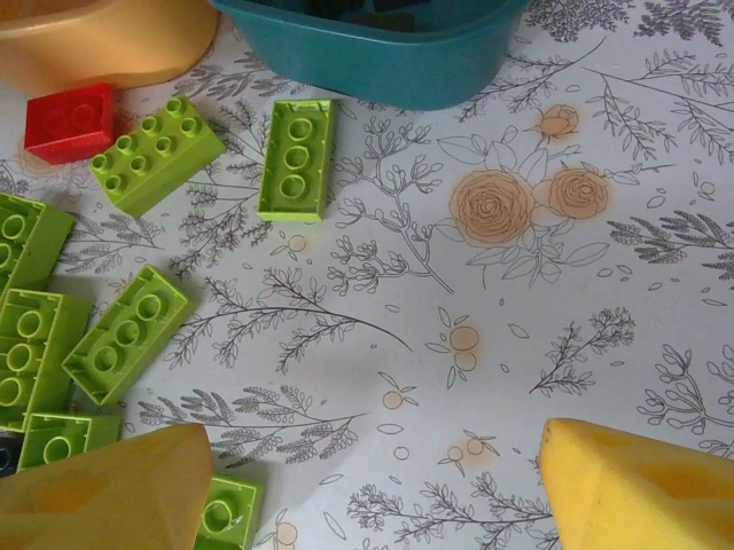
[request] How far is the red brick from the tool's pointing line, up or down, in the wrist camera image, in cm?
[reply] Up by 4.7 cm
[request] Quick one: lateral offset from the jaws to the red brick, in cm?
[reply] Left by 16.2 cm
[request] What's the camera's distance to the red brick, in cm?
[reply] 24.1 cm
